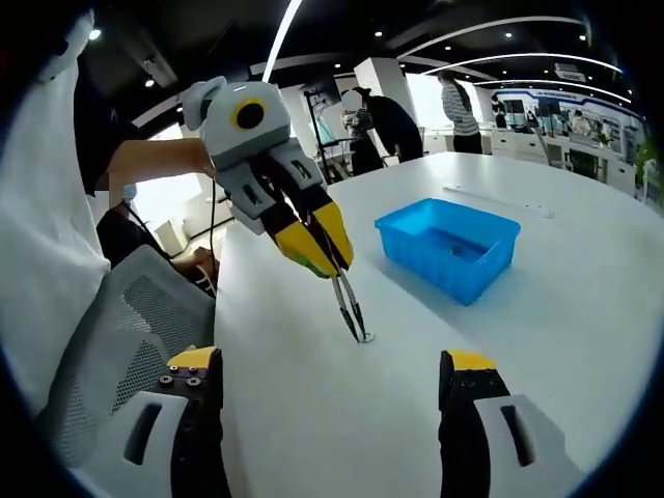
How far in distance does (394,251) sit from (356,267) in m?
0.059

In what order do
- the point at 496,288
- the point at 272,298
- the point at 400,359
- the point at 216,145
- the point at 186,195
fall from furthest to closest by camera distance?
the point at 186,195 > the point at 272,298 > the point at 496,288 > the point at 400,359 > the point at 216,145

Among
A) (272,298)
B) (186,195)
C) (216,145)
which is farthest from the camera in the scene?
(186,195)

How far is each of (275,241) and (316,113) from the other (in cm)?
209.4

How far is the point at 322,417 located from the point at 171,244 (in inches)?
167.43

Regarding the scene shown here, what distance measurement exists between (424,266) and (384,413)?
163 millimetres

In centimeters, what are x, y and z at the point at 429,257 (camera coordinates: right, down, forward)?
(10.3, 0.4, 22.0)

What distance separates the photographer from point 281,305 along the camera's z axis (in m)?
0.276

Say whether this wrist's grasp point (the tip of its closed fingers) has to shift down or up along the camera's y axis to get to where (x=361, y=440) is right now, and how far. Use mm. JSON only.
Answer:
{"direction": "down", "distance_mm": 70}

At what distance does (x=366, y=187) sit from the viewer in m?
0.682

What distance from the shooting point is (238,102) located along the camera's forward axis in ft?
0.400

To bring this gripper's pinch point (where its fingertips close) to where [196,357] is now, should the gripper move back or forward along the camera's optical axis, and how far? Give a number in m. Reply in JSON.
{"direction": "back", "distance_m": 0.043}

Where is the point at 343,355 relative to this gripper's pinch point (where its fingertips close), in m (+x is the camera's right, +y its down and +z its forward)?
(0.006, 0.032, 0.062)

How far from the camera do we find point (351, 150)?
2.256m

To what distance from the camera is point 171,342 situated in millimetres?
213

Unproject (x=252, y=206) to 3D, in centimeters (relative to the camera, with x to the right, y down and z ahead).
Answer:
(-6.0, -3.5, 15.3)

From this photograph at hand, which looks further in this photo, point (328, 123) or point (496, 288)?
point (328, 123)

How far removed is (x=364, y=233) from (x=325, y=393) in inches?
11.32

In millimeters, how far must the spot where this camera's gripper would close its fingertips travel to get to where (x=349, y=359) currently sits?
67

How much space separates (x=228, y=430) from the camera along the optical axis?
131mm

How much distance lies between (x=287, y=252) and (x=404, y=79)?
5016 millimetres

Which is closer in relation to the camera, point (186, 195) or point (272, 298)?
point (272, 298)

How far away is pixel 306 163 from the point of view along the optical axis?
17.6cm

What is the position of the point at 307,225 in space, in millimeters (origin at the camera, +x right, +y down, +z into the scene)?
(-19, -21, 162)

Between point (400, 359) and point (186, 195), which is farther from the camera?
point (186, 195)

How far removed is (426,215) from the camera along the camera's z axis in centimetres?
32.8

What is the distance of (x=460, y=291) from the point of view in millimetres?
190
